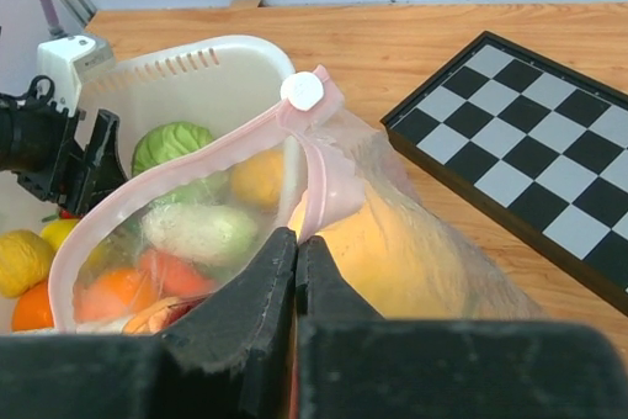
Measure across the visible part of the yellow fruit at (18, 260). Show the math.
Real size ≈ 5.5 cm
Edges: (1, 235), (34, 284)
Size in pixels = √((34 - 1)² + (284 - 235)²) = 59 px
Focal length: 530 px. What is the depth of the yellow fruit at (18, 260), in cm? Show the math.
Depth = focal length × real size / size in pixels = 530 × 5.5 / 59 = 49.4 cm
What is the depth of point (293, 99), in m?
0.198
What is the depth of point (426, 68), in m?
0.613
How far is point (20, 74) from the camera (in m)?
0.856
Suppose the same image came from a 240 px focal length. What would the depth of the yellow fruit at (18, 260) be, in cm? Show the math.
Depth = focal length × real size / size in pixels = 240 × 5.5 / 59 = 22.4 cm
